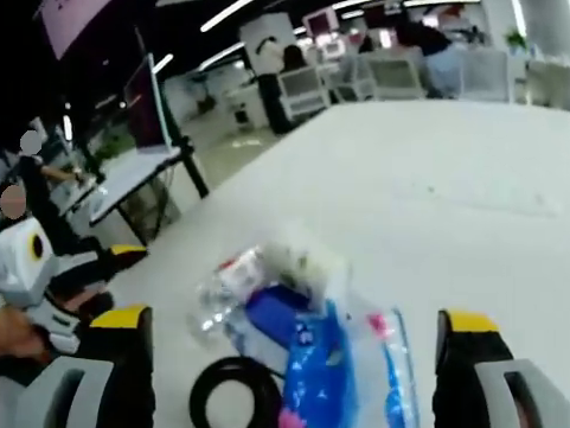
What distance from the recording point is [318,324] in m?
0.222

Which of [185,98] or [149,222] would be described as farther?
[185,98]

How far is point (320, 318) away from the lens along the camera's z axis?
0.742 feet

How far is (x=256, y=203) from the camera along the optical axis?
1.717ft

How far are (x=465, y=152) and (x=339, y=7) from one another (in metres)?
5.904

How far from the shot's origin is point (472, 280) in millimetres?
218

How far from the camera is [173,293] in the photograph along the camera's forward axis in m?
0.371

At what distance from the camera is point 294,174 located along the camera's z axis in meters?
0.570

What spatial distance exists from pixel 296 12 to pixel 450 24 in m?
3.390

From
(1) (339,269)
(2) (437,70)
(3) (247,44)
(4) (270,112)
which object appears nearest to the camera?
(1) (339,269)

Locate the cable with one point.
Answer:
[237,409]

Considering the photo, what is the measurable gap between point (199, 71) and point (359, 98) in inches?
150.89

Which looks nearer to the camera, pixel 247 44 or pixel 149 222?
pixel 149 222

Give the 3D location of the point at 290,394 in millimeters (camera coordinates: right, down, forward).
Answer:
(4, 152, 172)

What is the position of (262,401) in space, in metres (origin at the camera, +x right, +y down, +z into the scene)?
(-0.022, 0.180, 0.191)

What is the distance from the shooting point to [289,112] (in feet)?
8.689

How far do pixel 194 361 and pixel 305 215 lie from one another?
289mm

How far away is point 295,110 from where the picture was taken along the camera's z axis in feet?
8.597
